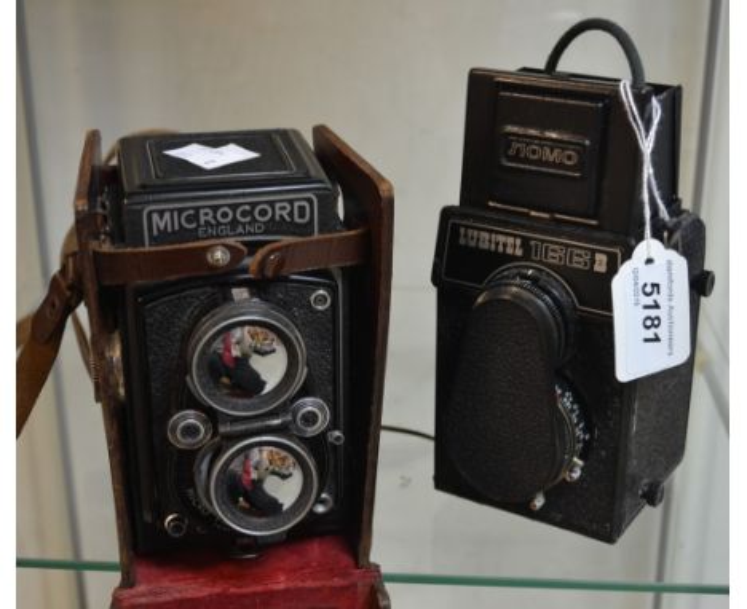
**Question:** What's the camera's distance to point <457, 330>? Give it in centimeters.
**Answer:** ~70.3 centimeters.

**Question:** So how far away from us is the auction lot tag at <650, 311> in this picture? Give it in centimeters.
**Answer:** ~66.0 centimeters.

**Question:** Can you tell how far the camera viewing lens at <246, 357> is from the camera? Give it in centimeters.
**Answer:** ~62.7 centimeters.

**Question:** does the camera front panel at <237, 410> sit further than 100 centimeters away from the lens
Answer yes or no.
**Answer:** No.

